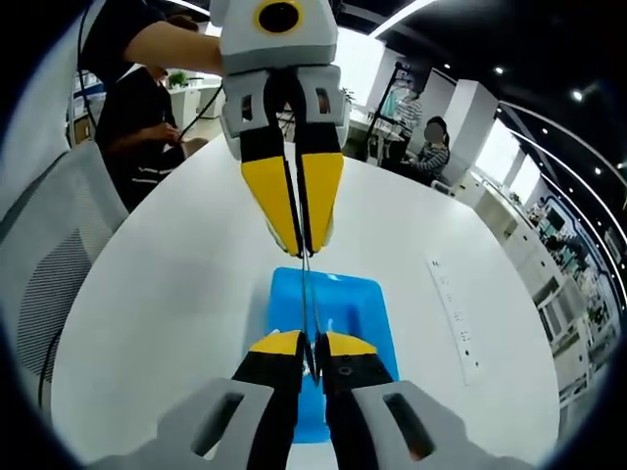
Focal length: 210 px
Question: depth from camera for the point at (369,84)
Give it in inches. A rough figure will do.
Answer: 128 in

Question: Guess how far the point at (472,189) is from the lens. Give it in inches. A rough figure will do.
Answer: 91 in

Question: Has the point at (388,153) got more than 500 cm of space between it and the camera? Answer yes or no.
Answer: no

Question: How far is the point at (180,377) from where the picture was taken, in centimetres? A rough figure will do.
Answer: 14 cm

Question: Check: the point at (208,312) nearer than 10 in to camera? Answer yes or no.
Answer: yes

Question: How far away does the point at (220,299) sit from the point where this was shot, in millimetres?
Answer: 217 mm

